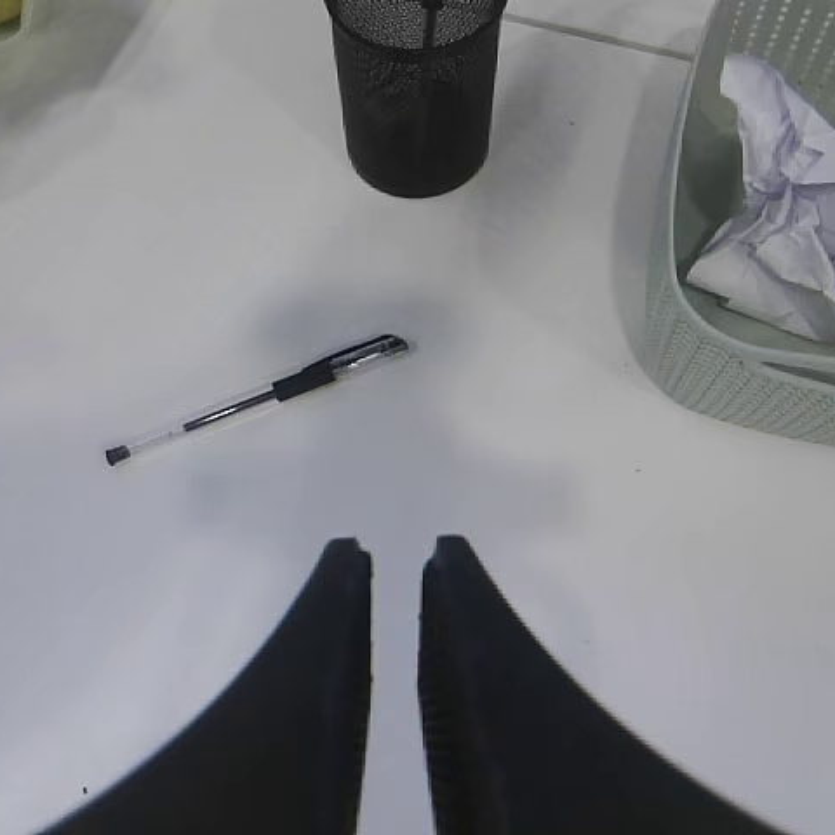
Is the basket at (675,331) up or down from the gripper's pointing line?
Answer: Go down.
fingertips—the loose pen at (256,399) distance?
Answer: I estimate 29.8 centimetres.
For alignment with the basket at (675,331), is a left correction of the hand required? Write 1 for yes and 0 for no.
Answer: 0
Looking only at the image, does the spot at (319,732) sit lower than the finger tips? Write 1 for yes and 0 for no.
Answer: 1.
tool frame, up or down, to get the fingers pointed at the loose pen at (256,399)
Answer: You'd move down.
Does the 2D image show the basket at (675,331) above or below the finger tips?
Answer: The basket at (675,331) appears above the finger tips in the 2D image.
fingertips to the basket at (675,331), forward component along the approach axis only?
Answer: 21.7 centimetres or so.
